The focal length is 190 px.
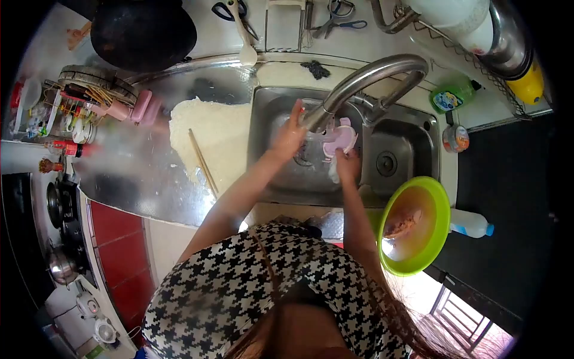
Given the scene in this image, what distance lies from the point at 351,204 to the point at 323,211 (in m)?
0.124

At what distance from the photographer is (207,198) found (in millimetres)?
558

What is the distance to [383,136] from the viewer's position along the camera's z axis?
2.541 feet

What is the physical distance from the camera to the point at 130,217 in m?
1.093

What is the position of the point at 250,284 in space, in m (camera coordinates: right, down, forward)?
(-0.039, 0.139, 0.204)

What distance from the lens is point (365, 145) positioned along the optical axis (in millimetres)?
584

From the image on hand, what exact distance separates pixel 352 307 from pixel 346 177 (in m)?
0.337

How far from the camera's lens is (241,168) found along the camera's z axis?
55.8 cm

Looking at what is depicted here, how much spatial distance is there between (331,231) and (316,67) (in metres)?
0.524

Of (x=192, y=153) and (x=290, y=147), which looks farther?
(x=192, y=153)

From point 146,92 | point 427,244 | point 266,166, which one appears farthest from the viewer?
point 146,92

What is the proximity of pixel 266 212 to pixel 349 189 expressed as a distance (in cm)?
24.7

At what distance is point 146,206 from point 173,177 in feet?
0.624

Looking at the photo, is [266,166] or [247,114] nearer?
[266,166]

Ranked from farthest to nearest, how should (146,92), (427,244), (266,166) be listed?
(146,92) → (427,244) → (266,166)

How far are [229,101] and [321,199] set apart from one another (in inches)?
19.36

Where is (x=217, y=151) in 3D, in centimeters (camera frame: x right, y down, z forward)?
(-19.9, -7.7, 55.4)

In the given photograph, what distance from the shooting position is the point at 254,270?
224 mm

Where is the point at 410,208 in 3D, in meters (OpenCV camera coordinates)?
(0.415, 0.105, 0.477)

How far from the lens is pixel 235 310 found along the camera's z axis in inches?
6.67

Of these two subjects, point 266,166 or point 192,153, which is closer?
point 266,166

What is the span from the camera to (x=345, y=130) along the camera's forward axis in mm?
546

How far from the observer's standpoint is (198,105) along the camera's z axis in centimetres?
55.8
